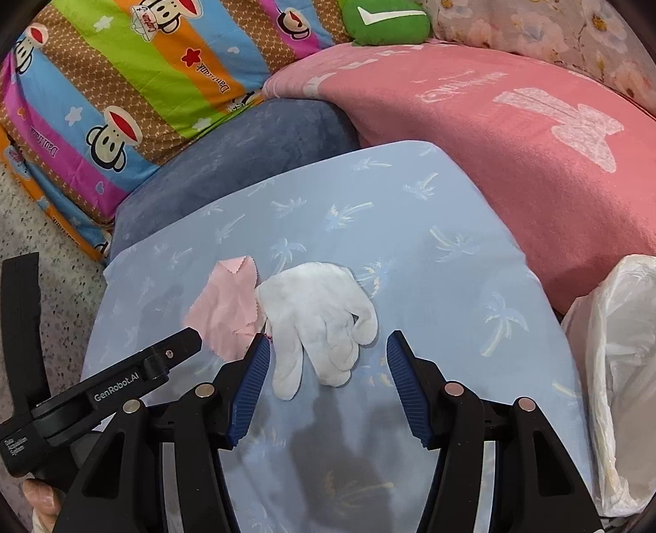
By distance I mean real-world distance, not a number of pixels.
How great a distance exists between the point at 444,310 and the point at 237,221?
279 millimetres

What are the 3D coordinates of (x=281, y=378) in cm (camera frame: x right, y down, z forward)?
(-3.7, 8.9, 19.2)

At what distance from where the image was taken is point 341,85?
498 millimetres

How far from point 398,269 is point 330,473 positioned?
17.3cm

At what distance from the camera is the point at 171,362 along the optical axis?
5.30 inches

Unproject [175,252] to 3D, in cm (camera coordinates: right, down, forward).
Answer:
(-23.8, -2.4, 36.0)

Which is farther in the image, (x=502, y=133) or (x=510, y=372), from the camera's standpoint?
(x=502, y=133)

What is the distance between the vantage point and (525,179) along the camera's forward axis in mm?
249

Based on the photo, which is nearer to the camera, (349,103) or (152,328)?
(152,328)

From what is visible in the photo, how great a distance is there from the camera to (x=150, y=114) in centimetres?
58.4

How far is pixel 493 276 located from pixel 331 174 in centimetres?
24.1

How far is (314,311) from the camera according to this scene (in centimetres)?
20.9

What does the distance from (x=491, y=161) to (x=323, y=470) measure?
38.7cm

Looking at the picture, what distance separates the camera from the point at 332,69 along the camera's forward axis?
1.953ft

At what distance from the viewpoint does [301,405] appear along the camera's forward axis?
176 millimetres

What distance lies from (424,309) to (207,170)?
569 millimetres

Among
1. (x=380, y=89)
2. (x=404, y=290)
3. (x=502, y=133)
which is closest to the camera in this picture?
(x=404, y=290)

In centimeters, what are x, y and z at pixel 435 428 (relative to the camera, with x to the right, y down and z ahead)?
(3.2, 4.8, 6.2)

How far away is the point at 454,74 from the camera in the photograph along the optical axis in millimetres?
379

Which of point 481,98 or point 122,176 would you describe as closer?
point 481,98

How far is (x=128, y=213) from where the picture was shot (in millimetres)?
580

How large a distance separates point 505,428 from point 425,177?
282mm

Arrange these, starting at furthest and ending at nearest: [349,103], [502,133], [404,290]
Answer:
[349,103]
[502,133]
[404,290]
